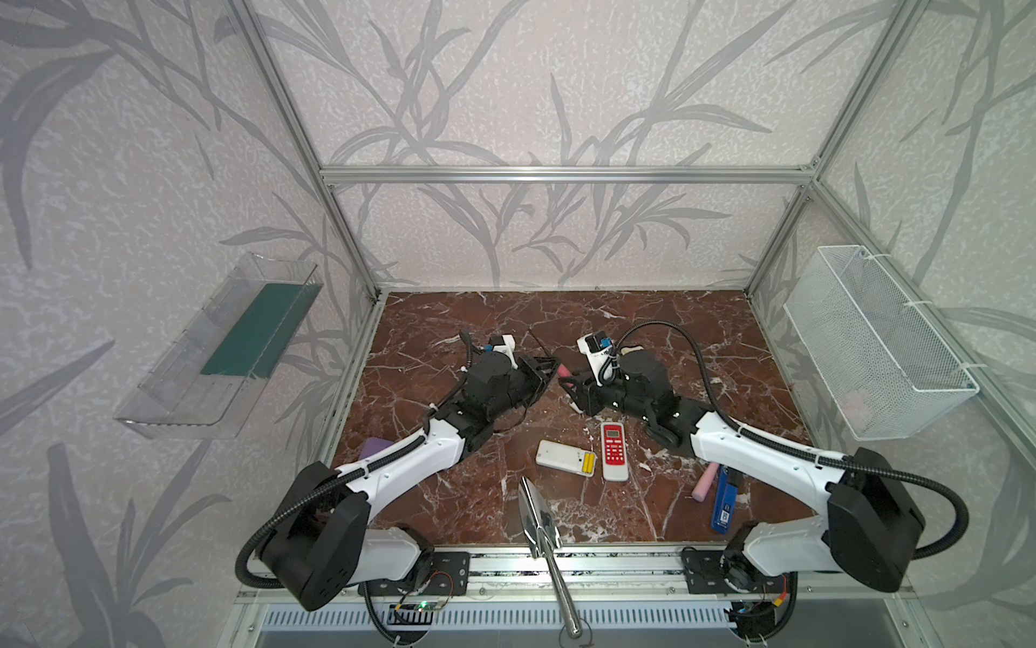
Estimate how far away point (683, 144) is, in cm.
94.4
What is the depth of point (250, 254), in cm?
77.3
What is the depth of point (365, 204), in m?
1.053
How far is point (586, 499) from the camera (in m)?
0.848
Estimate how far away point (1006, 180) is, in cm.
59.7
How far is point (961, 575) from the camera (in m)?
0.661
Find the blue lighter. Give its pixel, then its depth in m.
(724, 495), 0.816 m
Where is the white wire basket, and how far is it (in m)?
(890, 372), 0.638 m
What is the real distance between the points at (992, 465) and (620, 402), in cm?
57.0
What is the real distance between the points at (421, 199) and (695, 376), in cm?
86.5
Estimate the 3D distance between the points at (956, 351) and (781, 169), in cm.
54.9
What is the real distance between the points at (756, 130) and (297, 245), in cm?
110.2
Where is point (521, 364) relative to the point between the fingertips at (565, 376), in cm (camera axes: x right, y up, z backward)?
-8.6, 3.1, 7.0
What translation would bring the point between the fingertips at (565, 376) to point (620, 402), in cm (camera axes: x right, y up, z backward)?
9.1, -3.0, 10.9
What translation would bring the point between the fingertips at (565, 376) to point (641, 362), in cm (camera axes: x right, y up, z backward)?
11.2, 4.6, 17.5
